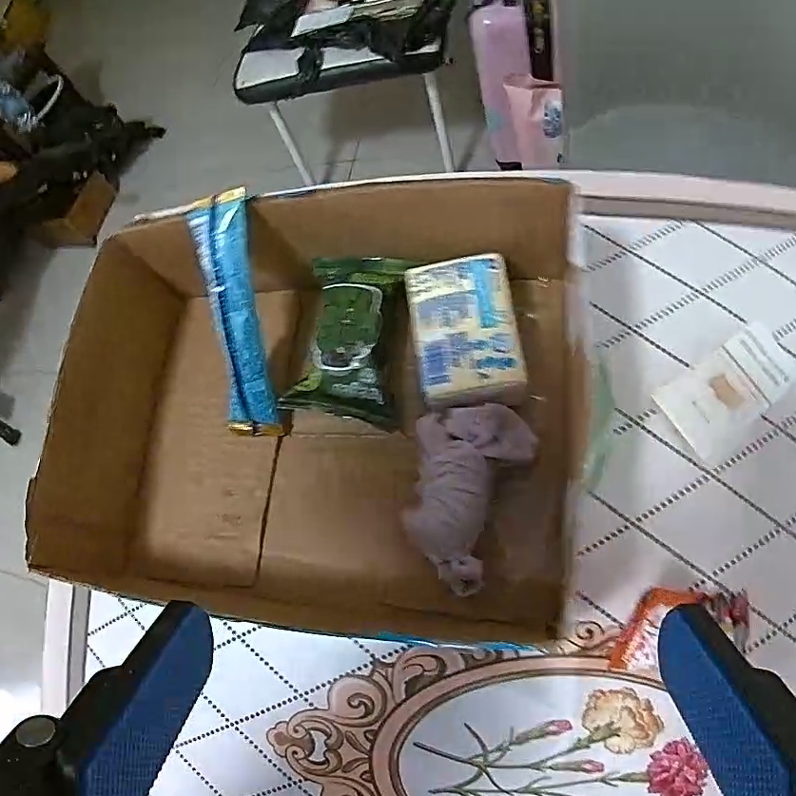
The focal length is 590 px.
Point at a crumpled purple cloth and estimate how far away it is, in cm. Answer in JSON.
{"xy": [456, 495], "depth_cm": 32.4}
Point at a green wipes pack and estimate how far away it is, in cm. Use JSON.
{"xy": [347, 340], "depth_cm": 36.4}
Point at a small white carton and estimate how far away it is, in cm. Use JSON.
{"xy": [724, 389], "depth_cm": 35.7}
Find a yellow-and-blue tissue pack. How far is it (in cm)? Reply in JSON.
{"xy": [466, 331], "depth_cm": 34.4}
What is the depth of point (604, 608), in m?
0.341
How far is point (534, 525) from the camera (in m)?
0.352
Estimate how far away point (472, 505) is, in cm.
32.3
